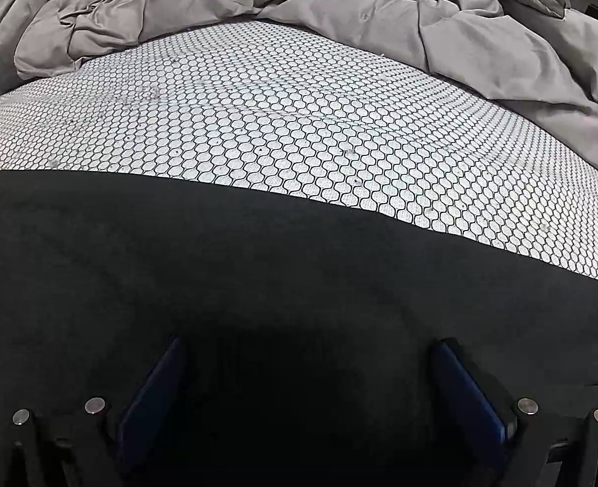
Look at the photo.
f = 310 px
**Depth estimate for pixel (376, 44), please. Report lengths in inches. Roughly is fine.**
13

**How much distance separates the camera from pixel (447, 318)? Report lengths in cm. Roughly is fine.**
12

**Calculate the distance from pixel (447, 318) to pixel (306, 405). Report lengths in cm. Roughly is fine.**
7

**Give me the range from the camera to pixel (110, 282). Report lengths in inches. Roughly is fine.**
5

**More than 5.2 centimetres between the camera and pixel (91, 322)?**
Yes.

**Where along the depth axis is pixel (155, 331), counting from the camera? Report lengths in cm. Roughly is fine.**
11

